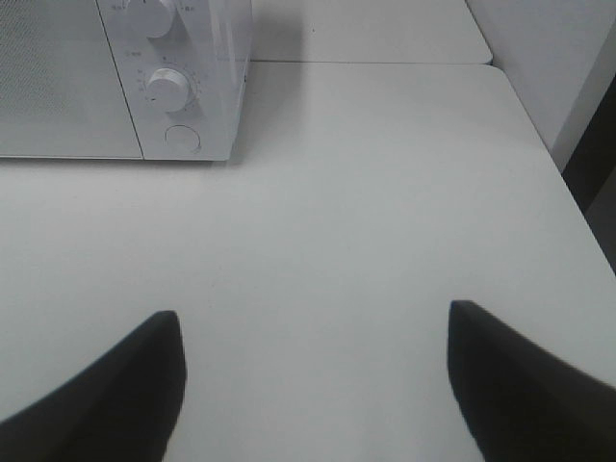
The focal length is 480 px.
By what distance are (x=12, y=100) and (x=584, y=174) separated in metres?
0.590

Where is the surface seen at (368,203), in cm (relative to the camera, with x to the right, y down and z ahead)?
(6.1, -1.0, 49.5)

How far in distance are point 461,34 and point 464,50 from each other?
50 millimetres

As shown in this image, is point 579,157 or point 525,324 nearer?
point 525,324

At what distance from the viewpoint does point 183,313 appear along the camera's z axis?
1.326 ft

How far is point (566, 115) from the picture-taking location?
20.25 inches

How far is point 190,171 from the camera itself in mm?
526

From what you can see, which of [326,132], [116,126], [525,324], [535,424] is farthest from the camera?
[326,132]

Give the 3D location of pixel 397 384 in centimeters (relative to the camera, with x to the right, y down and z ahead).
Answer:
(6.7, 12.8, 36.4)

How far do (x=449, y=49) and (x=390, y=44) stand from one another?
8.6 cm

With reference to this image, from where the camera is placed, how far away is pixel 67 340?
1.270ft

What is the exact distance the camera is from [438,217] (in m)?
0.483

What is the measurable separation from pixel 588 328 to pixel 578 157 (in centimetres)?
21.0

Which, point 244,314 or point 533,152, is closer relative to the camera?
point 244,314

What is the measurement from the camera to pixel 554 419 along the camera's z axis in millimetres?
73

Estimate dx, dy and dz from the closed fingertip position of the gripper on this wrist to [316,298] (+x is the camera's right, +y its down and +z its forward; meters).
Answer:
(0.006, 0.042, 0.295)

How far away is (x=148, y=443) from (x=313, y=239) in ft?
1.200

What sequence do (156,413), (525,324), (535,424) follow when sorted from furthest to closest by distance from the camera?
(525,324), (156,413), (535,424)

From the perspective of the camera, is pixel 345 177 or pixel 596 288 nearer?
pixel 596 288

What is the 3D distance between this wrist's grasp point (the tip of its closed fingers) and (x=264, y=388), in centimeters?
26.2

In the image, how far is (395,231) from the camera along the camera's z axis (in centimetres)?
46.9

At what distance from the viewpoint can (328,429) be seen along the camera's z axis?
0.341m

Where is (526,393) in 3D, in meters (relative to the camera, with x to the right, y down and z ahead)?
(0.037, 0.030, 0.082)

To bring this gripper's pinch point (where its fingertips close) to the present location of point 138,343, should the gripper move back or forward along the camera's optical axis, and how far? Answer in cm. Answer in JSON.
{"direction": "back", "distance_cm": 2.3}

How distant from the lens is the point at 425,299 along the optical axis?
1.362 feet

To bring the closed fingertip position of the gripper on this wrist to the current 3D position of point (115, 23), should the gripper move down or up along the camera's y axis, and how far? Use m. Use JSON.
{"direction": "up", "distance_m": 0.190}

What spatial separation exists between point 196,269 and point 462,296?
0.235 m
